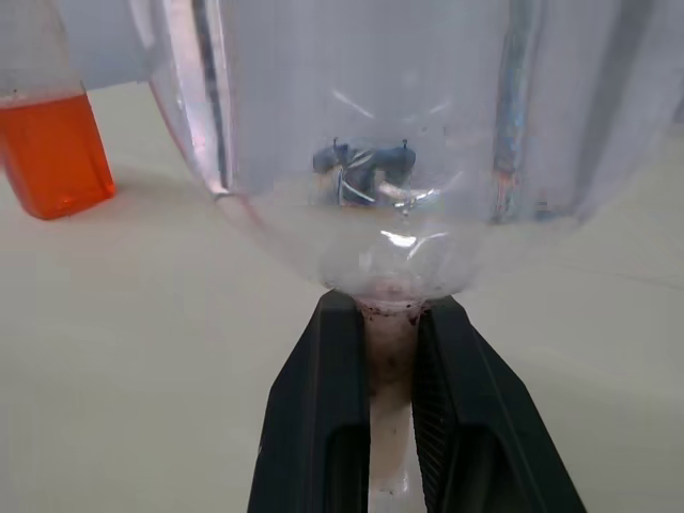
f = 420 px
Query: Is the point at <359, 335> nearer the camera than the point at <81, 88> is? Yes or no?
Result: yes
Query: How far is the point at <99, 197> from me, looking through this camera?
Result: 0.293 m
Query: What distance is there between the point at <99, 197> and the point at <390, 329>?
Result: 0.283 m
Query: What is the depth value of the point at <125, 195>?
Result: 0.295 m
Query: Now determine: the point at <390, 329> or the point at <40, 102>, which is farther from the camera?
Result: the point at <40, 102>
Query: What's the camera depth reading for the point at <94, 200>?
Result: 0.290 m
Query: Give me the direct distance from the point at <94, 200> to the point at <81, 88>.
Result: 0.074 m
